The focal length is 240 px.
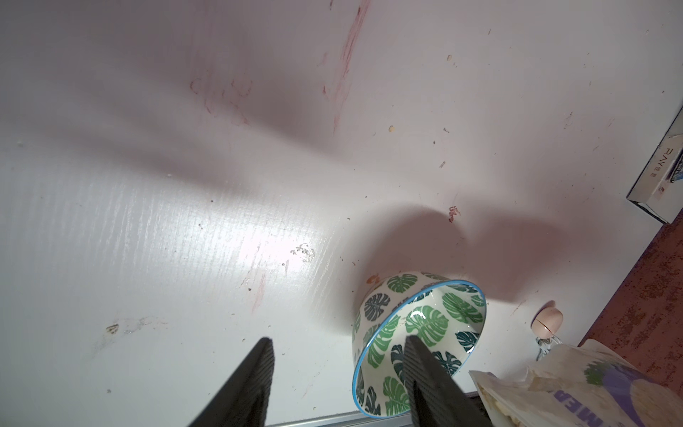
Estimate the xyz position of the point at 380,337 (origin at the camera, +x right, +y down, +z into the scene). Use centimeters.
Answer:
(3.9, 10.9, 22.2)

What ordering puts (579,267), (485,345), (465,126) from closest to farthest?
(465,126) < (485,345) < (579,267)

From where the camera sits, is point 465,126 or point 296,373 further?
point 296,373

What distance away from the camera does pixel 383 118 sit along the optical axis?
160 mm

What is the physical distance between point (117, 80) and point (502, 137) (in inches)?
10.34

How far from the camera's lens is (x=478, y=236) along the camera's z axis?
24.6 centimetres

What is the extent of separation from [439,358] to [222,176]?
0.229m

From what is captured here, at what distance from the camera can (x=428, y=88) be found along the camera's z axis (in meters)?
0.165

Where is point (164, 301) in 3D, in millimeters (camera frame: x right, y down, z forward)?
(-107, 52, 147)

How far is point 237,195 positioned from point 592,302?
25.97 inches

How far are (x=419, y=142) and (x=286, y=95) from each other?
0.329 ft

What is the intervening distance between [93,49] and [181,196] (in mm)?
66

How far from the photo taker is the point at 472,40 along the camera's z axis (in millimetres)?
166

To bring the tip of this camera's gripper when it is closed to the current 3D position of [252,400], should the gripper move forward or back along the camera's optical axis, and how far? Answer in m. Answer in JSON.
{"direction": "back", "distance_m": 0.022}

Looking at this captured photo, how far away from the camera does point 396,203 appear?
0.190 meters

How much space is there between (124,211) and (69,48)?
2.64 inches

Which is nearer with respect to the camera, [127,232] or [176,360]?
[127,232]

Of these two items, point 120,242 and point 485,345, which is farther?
point 485,345

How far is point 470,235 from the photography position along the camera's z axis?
241 millimetres

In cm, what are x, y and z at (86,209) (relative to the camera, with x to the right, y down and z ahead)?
(-12.3, -0.1, 11.6)

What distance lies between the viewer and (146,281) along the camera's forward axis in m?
0.139

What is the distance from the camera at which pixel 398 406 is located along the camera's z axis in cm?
19.9

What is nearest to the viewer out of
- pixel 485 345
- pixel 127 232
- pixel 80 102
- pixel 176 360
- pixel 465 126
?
pixel 80 102

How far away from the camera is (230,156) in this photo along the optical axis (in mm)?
133

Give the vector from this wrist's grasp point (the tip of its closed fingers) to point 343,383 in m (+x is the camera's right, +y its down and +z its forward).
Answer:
(0.005, 0.113, 0.149)

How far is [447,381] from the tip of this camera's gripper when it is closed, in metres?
0.041

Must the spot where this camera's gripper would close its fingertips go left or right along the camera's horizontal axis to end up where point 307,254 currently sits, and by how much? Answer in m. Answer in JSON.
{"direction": "left", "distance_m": 0.023}
